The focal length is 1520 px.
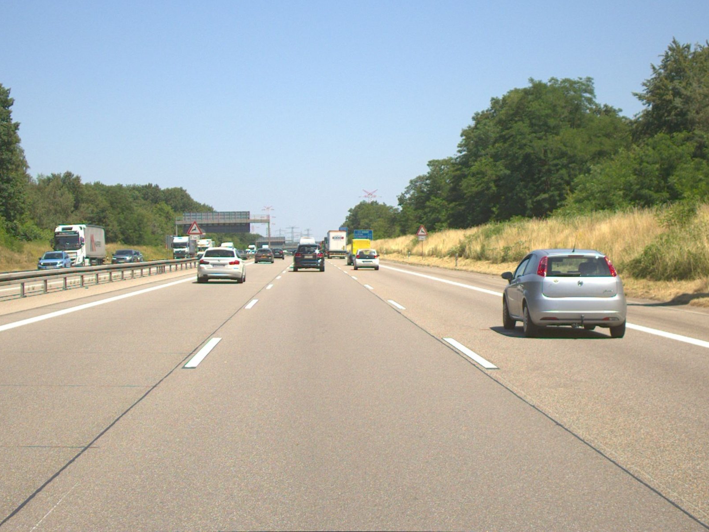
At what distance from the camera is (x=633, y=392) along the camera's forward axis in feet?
52.6

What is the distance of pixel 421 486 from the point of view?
9.64 meters

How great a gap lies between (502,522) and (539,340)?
52.3 feet

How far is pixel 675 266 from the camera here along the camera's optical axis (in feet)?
163

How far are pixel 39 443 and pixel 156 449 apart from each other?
0.98 metres

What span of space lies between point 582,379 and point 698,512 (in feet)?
28.5

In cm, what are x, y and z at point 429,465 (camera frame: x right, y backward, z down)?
(52, -1053, 137)

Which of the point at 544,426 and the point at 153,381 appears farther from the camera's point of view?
the point at 153,381

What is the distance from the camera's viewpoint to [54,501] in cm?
901

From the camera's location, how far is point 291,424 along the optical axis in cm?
1287

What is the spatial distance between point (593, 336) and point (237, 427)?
45.4ft

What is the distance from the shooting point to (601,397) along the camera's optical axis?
50.7 feet

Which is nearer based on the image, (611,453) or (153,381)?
(611,453)

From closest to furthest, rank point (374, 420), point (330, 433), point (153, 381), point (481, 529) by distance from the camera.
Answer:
point (481, 529), point (330, 433), point (374, 420), point (153, 381)

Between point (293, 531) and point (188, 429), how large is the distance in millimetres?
4634

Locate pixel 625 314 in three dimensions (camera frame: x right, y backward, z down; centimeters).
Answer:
(418, -2353, 75)

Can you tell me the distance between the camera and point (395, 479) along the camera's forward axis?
389 inches

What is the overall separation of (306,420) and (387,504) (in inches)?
168

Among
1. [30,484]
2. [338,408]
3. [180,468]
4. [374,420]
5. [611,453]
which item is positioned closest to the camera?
[30,484]

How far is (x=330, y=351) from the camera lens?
21.5 m

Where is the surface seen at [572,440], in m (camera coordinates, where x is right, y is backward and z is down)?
(1.73, -12.03, 1.37)

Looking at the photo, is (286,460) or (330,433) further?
(330,433)

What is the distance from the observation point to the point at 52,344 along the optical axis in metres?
22.8
